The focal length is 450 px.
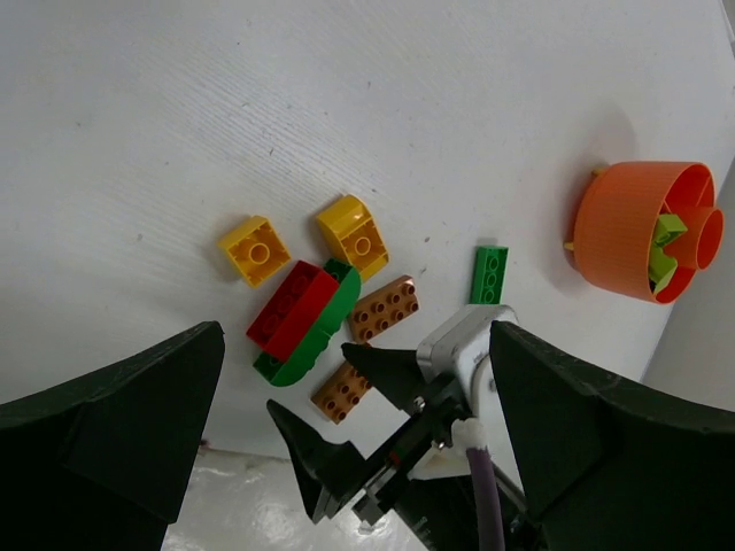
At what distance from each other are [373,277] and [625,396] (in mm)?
279

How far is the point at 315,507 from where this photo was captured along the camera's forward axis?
0.250 m

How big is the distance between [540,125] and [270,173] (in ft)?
0.924

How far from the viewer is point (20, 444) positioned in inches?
2.58

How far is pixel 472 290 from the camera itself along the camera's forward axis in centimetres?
42.4

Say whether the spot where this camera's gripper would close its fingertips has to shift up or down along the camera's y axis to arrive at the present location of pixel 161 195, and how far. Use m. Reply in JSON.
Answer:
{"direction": "up", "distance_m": 0.065}

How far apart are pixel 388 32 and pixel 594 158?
30.4cm

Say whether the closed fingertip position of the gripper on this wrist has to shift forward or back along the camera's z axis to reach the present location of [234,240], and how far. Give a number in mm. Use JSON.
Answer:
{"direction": "forward", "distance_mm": 116}

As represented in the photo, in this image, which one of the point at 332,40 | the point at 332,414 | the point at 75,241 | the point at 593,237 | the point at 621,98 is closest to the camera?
the point at 75,241

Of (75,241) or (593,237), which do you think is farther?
(593,237)

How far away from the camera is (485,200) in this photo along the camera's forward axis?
0.410 m

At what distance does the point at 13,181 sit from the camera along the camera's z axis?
214 millimetres

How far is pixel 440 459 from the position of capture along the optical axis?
0.196 metres

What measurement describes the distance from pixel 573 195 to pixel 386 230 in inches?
10.19

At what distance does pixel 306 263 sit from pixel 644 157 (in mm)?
495

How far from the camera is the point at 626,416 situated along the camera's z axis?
0.230ft

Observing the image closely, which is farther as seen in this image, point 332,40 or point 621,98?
point 621,98

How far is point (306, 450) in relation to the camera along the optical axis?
0.236 m

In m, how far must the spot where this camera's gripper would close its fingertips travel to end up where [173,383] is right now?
0.057

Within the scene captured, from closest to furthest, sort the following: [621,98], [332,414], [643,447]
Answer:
[643,447]
[332,414]
[621,98]

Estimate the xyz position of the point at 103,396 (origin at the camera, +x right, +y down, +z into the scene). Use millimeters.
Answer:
(-51, 22, 86)

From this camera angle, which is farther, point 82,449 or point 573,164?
point 573,164

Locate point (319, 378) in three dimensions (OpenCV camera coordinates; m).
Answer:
(-0.039, 0.075, 0.348)

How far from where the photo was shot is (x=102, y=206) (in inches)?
9.34

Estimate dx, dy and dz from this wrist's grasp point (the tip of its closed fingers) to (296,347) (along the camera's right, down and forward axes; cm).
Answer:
(-4.2, 2.7, 14.5)

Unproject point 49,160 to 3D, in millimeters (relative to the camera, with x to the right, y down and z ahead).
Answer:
(-159, -60, 220)

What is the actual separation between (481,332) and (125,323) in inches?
7.98
